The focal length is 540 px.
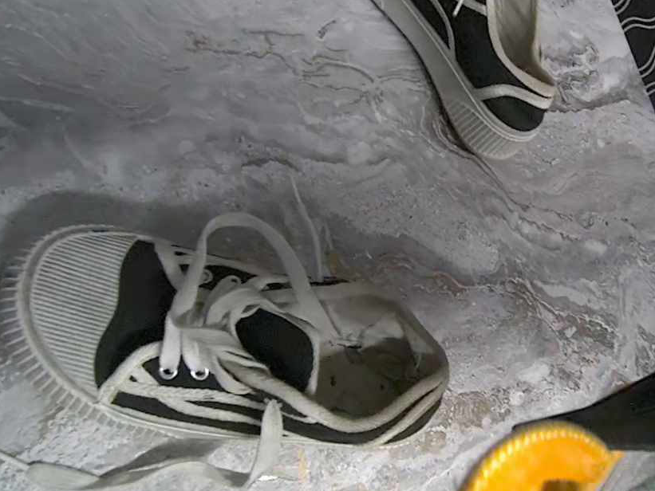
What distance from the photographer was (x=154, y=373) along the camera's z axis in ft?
0.891

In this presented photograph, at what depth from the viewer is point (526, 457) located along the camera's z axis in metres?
0.108

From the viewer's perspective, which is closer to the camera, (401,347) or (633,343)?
(401,347)

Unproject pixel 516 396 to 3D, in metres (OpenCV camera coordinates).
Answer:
(0.157, 0.117, 0.416)

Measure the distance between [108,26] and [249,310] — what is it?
19.4 centimetres

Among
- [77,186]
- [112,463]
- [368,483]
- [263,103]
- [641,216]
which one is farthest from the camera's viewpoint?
[641,216]

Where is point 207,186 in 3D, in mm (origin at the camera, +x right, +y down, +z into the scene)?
(-72, -33, 354)

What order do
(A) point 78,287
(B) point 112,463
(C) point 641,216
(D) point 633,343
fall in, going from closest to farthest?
1. (A) point 78,287
2. (B) point 112,463
3. (D) point 633,343
4. (C) point 641,216

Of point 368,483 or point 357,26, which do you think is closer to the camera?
point 368,483

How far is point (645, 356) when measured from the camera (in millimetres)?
499

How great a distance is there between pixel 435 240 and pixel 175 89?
20.7cm

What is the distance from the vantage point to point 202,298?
0.269 metres

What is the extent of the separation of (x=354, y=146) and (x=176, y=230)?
14.4 centimetres

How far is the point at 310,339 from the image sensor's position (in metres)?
0.266

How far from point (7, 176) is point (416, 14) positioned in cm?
29.0

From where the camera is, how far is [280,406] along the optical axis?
25.5cm

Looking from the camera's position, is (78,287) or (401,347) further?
(401,347)

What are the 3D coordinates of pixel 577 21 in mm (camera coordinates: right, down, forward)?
(275, -227, 574)

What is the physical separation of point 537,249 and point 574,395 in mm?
128

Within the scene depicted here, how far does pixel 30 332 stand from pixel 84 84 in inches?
5.74

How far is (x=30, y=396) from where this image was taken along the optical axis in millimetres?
287

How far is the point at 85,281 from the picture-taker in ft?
0.891

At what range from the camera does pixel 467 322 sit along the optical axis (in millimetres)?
413
